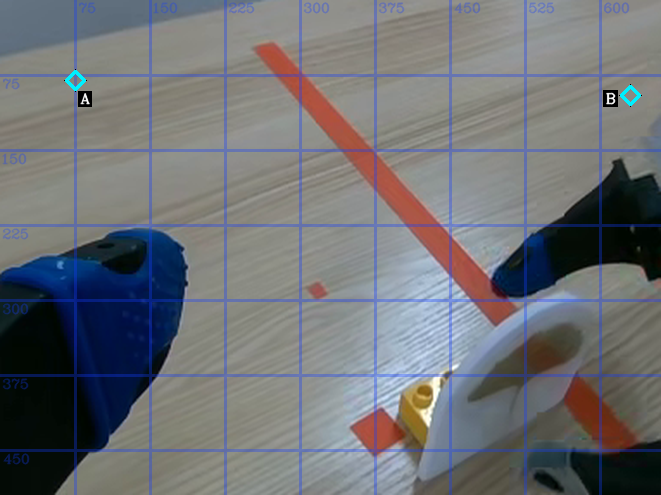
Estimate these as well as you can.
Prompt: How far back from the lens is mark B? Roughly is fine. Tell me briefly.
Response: The camera depth at mark B is 0.53 metres.

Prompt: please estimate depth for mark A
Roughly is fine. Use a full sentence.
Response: The distance between the lens and mark A is 0.50 metres.

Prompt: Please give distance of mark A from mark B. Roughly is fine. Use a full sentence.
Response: The distance from mark A to mark B is 0.43 metres.

